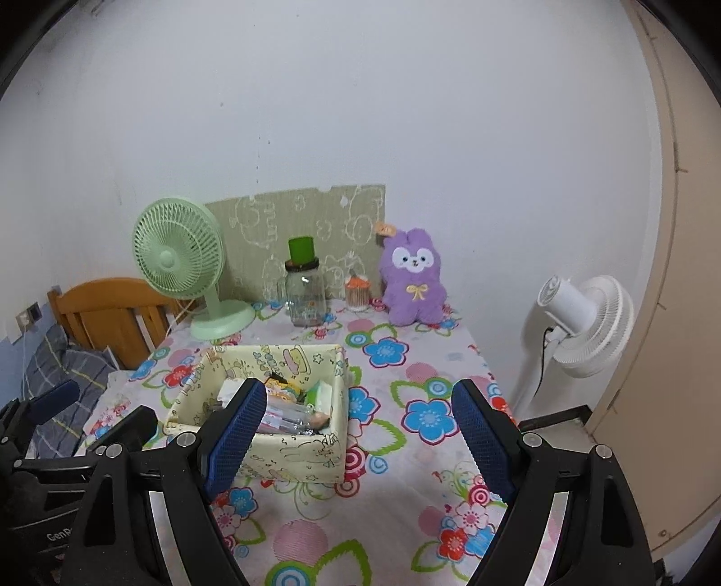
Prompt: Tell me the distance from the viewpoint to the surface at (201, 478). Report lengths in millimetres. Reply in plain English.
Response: Seen from the camera, the surface at (201, 478) lies at a depth of 57 mm.

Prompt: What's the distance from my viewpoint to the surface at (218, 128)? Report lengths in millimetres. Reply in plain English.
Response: From where the picture was taken, the surface at (218, 128) is about 514 mm away.

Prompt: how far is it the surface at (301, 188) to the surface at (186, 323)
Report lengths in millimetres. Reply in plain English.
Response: The vector from the surface at (301, 188) to the surface at (186, 323) has a length of 456 mm.

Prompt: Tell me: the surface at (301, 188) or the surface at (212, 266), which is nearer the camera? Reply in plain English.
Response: Of the surface at (212, 266) and the surface at (301, 188), the one nearer the lens is the surface at (212, 266).

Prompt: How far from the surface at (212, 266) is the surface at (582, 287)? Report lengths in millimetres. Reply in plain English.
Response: The direct distance between the surface at (582, 287) and the surface at (212, 266) works out to 912 mm.

